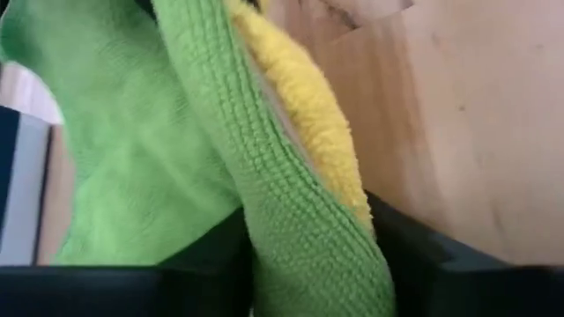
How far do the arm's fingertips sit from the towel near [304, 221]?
4.0 cm.

